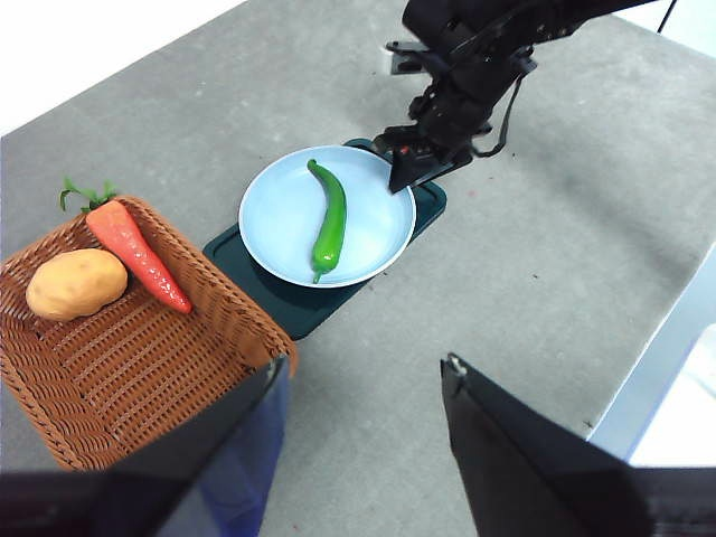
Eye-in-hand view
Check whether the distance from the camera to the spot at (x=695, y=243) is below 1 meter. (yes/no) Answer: yes
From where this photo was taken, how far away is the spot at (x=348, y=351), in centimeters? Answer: 51.3 centimeters
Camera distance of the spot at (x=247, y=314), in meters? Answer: 0.467 meters
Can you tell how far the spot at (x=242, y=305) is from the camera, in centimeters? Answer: 47.0 centimeters
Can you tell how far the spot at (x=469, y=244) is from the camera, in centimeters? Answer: 58.6 centimeters
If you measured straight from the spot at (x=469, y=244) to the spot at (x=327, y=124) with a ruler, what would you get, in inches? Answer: 10.4 inches
